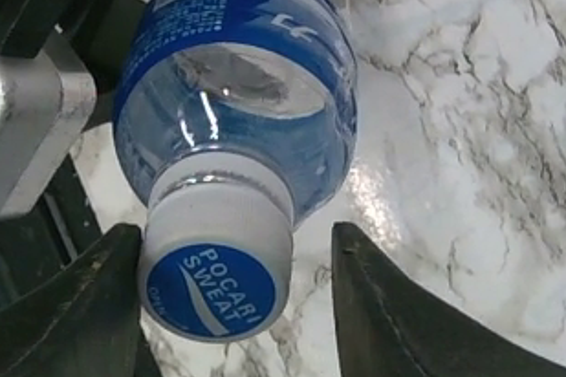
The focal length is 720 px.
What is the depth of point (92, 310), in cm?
10.5
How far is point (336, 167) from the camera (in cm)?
18.2
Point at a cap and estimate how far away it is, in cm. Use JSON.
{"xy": [218, 235], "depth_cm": 13.1}
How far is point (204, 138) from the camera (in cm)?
15.7
